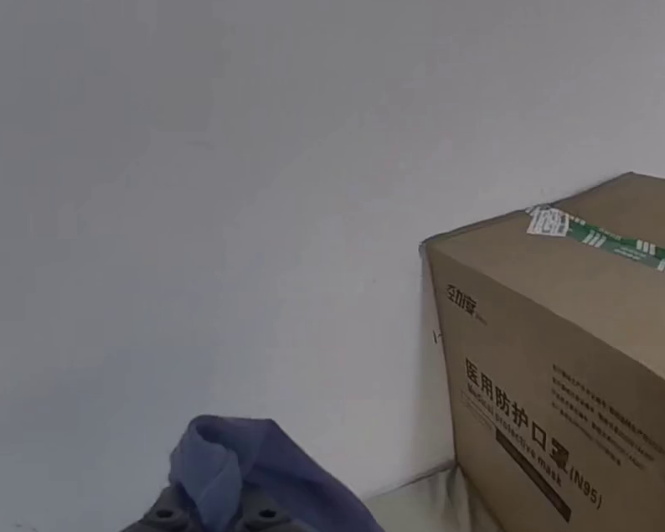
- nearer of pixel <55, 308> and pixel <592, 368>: pixel <592, 368>
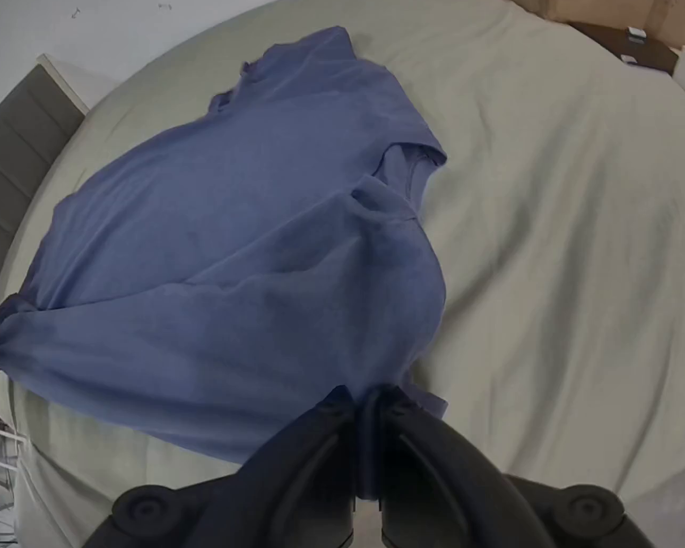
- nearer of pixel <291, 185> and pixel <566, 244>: pixel <566, 244>
